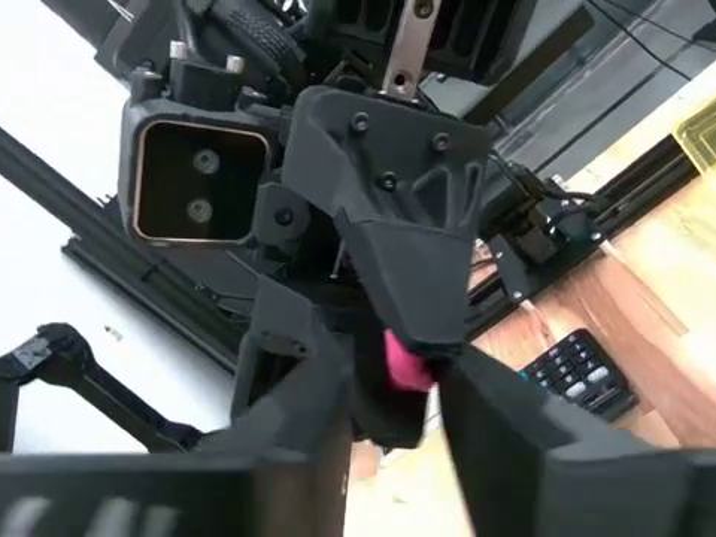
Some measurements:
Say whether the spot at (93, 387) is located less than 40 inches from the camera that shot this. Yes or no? yes
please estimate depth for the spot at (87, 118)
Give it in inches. Somewhere near 118.5 inches.
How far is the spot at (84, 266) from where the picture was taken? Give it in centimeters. The spot at (84, 266) sits about 284.0 centimeters away.
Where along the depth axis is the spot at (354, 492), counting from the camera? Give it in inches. Estimated at 22.9 inches.
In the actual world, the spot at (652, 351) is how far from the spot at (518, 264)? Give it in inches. I get 8.0 inches.
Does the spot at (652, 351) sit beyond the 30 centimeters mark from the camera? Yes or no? yes
